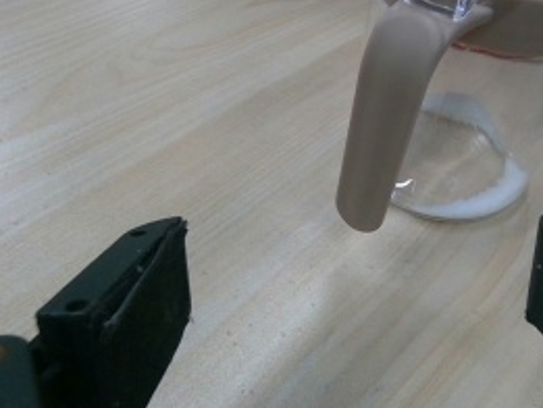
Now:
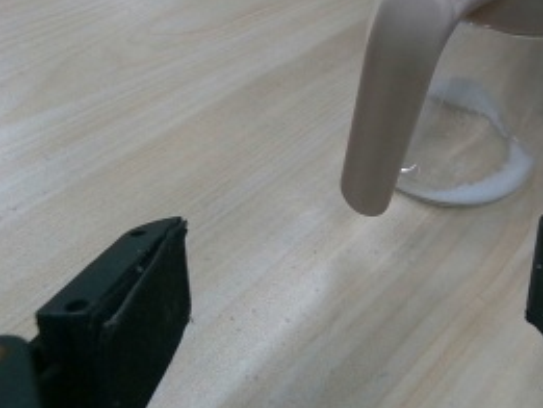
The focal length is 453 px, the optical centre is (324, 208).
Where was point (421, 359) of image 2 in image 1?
[415, 373]
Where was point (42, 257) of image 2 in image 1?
[42, 271]
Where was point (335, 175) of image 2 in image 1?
[332, 191]
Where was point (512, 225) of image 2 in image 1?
[507, 240]
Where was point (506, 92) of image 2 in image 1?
[499, 110]
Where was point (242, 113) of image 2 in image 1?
[241, 128]
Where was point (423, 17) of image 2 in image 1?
[414, 41]
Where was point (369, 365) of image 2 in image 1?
[363, 380]
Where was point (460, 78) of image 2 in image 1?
[453, 96]
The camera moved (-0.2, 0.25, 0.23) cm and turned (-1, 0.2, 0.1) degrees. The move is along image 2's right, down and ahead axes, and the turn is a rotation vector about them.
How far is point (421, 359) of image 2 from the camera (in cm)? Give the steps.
Same point in image 1: (415, 373)
Lens distortion: small
Without the rotation = (415, 373) rotated by (1, -0.2, -0.1) degrees = (413, 364)
Disparity in x = 413 - 421 = -8 px, too small to triangulate
Estimated depth ≈ 14.2 cm
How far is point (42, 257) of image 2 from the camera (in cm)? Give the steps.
Same point in image 1: (42, 271)
Lens distortion: small
Without the rotation = (42, 271) rotated by (1, -0.2, -0.1) degrees = (41, 264)
Disparity in y = 264 - 257 = 7 px, too small to triangulate
Estimated depth ≈ 15.3 cm
